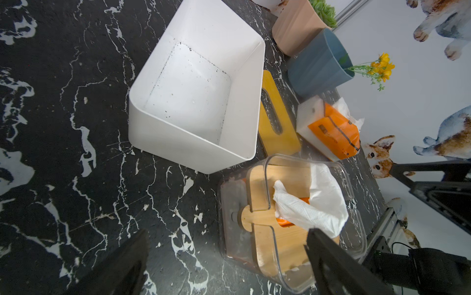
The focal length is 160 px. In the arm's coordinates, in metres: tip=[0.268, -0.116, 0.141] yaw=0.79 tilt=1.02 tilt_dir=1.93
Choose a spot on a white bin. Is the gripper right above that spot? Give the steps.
White bin: pixel (195, 91)
Going straight down, the gripper lands at: (169, 230)
Error right in the image: about 0.014 m
Error up in the image: about 0.196 m
Image right, in the arm's axes = (cos(yaw), sin(yaw)) = (cos(0.79), sin(0.79)) = (0.704, 0.710)
Image up, in the arm's axes = (-sin(yaw), cos(yaw)) = (-0.710, 0.704)
Move = error right * image right + error up * image up = 0.014 * (0.704, 0.710) + 0.196 * (-0.710, 0.704) = (-0.129, 0.148) m
Target = tip + move = (0.268, -0.116) + (-0.129, 0.148) = (0.139, 0.032) m
Distance to move = sqrt((-0.129)^2 + 0.148^2) = 0.196 m
Lined up (within 0.02 m)? 0.196 >= 0.02, so no
